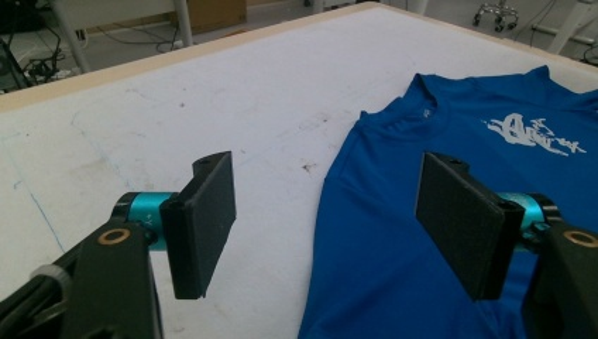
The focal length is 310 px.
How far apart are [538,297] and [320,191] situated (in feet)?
0.590

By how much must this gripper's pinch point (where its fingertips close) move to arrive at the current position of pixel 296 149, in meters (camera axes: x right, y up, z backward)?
(-0.012, 0.021, -0.170)

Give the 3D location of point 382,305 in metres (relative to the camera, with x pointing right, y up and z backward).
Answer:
(0.049, -0.080, -0.180)

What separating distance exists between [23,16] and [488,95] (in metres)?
2.186

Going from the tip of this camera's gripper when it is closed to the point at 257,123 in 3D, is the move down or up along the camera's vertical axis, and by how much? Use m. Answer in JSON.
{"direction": "up", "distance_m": 0.048}

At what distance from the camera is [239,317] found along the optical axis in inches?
6.70

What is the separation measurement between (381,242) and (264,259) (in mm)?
80

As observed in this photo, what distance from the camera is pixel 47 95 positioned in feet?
1.045

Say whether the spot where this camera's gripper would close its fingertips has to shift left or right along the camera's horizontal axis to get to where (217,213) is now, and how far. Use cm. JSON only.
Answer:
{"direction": "left", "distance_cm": 3.4}

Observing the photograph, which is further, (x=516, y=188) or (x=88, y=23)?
(x=88, y=23)

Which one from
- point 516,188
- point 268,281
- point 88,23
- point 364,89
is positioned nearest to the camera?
point 268,281

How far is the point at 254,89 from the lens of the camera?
355 millimetres

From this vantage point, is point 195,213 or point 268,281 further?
point 268,281

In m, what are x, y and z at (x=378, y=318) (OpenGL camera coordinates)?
(0.046, -0.085, -0.175)

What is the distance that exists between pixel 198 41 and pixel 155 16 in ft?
1.534

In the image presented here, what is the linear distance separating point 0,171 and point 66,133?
5.6cm

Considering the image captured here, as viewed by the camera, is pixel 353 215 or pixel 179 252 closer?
pixel 179 252

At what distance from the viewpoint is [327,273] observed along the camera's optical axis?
19.2 centimetres

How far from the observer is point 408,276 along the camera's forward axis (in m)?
0.194

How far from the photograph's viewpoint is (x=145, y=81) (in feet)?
1.157

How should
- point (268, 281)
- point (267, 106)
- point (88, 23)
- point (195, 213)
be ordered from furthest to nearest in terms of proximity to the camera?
point (88, 23)
point (267, 106)
point (268, 281)
point (195, 213)

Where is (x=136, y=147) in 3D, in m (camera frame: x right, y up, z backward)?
(-0.143, 0.019, -0.268)

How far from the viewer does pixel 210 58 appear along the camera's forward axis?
1.335 feet

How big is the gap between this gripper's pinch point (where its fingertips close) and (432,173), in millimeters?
36

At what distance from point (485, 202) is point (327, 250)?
0.458ft

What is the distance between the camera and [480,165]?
0.280 metres

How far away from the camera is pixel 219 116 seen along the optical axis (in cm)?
31.1
